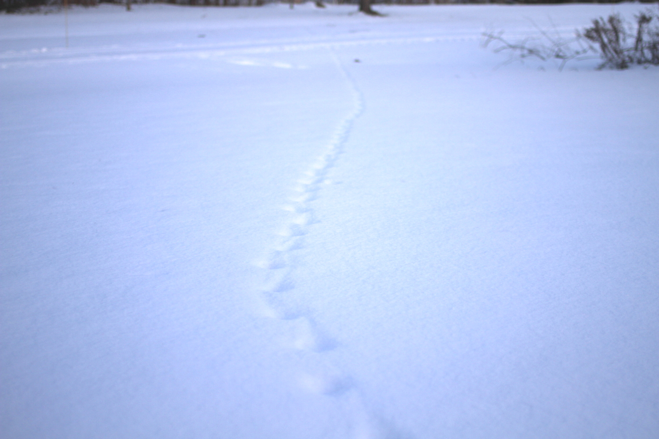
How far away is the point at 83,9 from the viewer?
49.1 ft

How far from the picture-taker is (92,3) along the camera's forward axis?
1573cm

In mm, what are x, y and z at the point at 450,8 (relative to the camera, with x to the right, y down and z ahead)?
(5107, -8875, 18047)

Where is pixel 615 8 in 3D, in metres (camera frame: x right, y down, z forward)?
(9.92, -7.33, 14.90)

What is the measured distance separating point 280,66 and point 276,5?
15035mm

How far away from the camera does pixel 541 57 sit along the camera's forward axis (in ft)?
16.7

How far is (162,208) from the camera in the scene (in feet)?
5.66

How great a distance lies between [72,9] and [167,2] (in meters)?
4.28

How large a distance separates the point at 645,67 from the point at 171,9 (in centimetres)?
1551

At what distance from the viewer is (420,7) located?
19.6 metres

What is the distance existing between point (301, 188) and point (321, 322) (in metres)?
0.89

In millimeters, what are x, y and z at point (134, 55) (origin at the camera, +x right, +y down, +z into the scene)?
(-2746, -2307, 6035)

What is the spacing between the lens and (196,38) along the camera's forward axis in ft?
26.9

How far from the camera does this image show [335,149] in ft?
7.75

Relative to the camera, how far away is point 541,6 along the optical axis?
1706 cm

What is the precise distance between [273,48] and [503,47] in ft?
11.5

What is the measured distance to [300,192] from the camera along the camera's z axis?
185 centimetres
